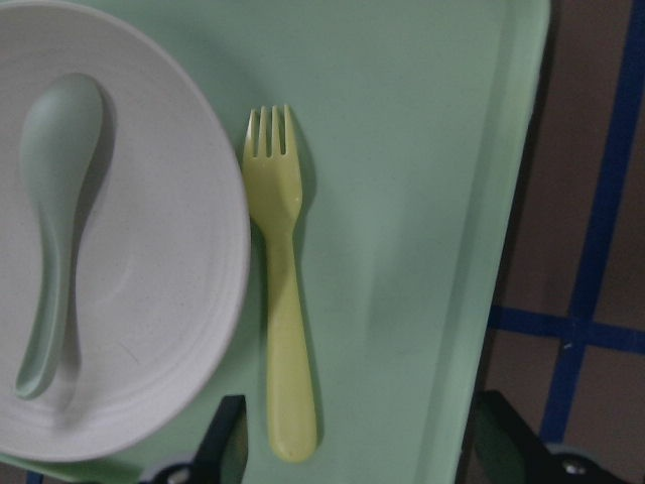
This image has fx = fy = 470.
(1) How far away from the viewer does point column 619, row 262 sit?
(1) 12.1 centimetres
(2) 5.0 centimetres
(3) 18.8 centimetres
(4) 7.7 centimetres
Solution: (3)
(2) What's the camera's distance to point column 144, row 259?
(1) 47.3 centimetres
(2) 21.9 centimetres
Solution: (2)
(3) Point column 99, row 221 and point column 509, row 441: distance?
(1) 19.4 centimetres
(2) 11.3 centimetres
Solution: (1)
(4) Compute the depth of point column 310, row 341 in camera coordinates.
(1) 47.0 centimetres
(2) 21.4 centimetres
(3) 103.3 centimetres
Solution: (2)
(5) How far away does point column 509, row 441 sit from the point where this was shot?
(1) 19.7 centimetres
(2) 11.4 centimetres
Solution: (2)
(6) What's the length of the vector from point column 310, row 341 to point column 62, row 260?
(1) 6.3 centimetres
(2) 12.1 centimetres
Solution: (2)
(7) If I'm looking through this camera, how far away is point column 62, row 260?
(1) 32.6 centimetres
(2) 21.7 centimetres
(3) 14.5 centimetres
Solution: (2)
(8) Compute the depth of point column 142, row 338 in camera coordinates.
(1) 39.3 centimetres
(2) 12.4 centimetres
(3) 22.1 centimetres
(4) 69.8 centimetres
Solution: (3)
